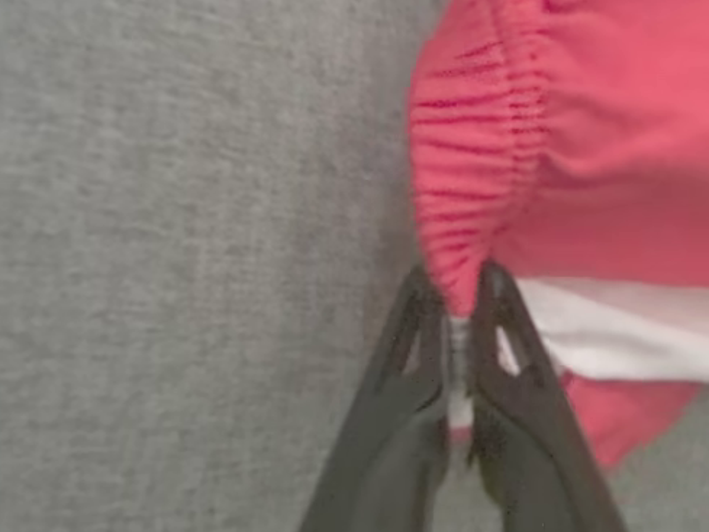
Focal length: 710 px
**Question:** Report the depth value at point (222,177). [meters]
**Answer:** Close to 0.109 m.

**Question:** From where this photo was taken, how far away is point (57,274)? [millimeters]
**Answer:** Roughly 100 mm.

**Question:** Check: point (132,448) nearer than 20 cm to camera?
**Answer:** yep

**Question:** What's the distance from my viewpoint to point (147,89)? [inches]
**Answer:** It's roughly 4.1 in from the lens.

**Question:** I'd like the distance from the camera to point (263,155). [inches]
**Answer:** Around 4.4 in.

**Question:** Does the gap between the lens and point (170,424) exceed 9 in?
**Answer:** nope

